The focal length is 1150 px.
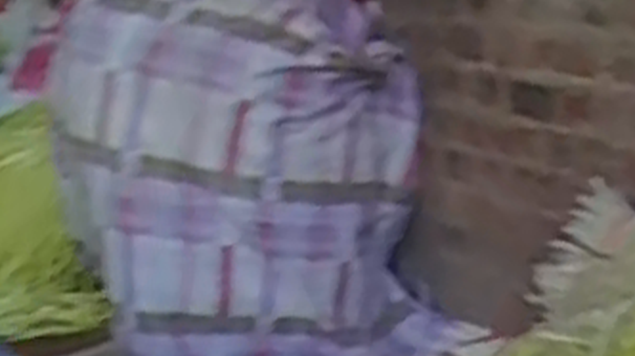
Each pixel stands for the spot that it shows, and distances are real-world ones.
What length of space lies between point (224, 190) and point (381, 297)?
34.6 cm

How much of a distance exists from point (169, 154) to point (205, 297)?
20.5 cm

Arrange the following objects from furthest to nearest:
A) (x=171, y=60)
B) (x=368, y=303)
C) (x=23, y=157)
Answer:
(x=23, y=157) → (x=368, y=303) → (x=171, y=60)

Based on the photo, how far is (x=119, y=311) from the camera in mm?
1529

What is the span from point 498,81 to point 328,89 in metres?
0.213

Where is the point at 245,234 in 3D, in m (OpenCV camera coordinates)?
(-0.093, 0.073, 1.496)

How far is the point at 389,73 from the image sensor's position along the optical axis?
5.170 ft

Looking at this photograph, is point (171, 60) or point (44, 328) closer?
point (171, 60)

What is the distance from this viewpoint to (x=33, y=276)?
192.4 cm

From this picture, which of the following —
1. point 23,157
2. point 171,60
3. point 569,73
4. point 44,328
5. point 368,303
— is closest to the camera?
point 569,73

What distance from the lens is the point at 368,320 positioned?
1586 mm

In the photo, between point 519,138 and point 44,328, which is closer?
point 519,138

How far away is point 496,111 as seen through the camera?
4.666 ft

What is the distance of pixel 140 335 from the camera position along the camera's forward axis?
152.6cm

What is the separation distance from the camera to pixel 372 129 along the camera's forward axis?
1.557 metres

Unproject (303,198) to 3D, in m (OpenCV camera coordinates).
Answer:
(-0.018, 0.026, 1.476)

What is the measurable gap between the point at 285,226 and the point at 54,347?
500 mm

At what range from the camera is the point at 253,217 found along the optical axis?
4.871ft

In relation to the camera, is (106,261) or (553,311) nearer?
(553,311)

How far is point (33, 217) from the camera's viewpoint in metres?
1.973

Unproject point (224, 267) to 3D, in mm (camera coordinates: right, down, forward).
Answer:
(-122, 117, 1513)

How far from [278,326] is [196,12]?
44.5 centimetres

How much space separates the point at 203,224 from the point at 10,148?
2.448 feet
